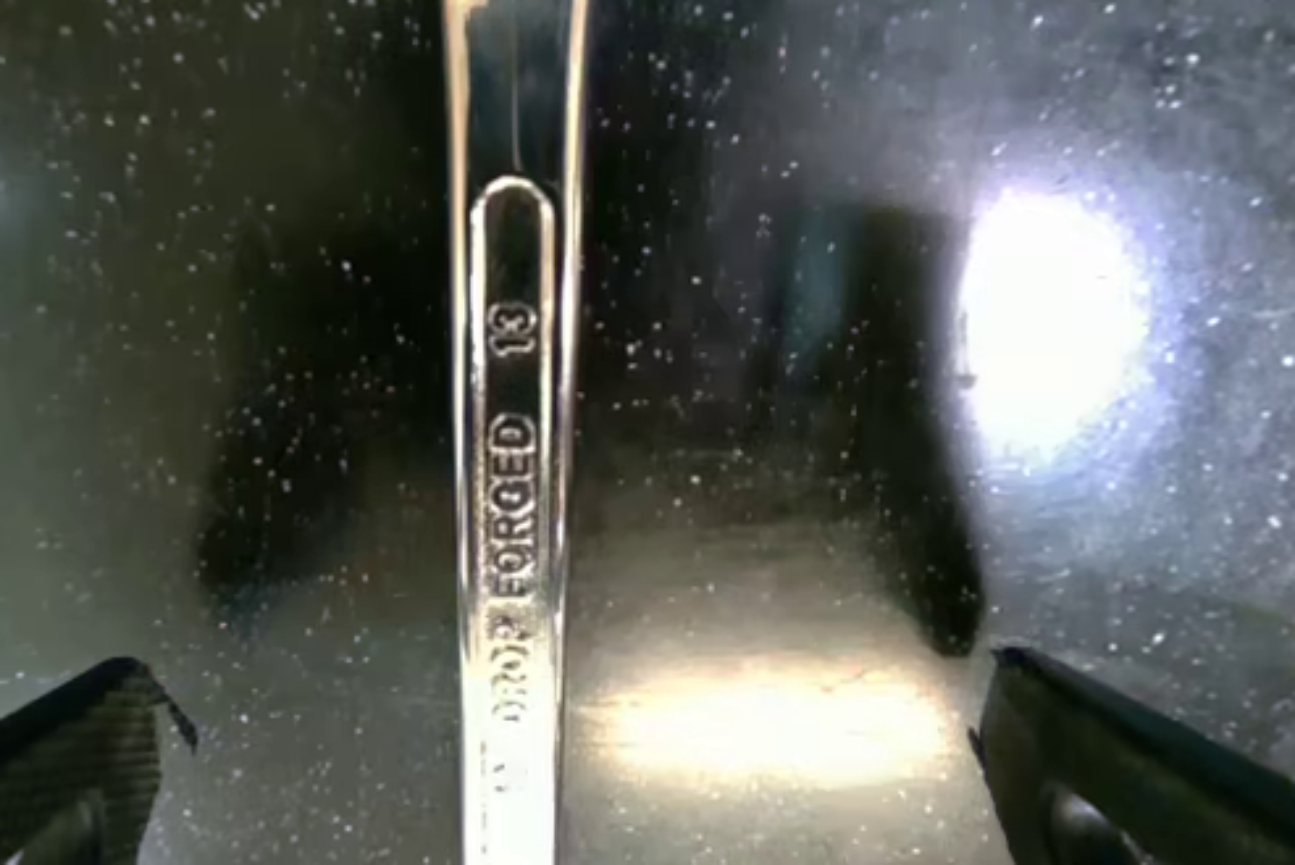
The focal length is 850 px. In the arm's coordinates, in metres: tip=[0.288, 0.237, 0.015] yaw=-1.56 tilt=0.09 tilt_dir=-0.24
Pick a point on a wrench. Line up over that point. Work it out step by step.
Wrench: at (518, 448)
Where the gripper would land: (554, 661)
Offset right in the picture ≈ -0.003 m
Offset up in the picture ≈ 0.029 m
Picture right, in the arm's axes = (cos(yaw), sin(yaw)) = (cos(-1.56), sin(-1.56)) = (0.011, -1.000)
Picture up, in the arm's axes = (-sin(yaw), cos(yaw)) = (1.000, 0.011)
Move = offset right * picture right + offset up * picture up = -0.003 * (0.011, -1.000) + 0.029 * (1.000, 0.011) = (0.029, 0.003) m
Target = tip + move = (0.288, 0.237) + (0.029, 0.003) = (0.317, 0.240) m
Length of the move = sqrt(0.029^2 + 0.003^2) = 0.029 m
Lined up before moving (within 0.02 m)? 0.029 >= 0.02, so no
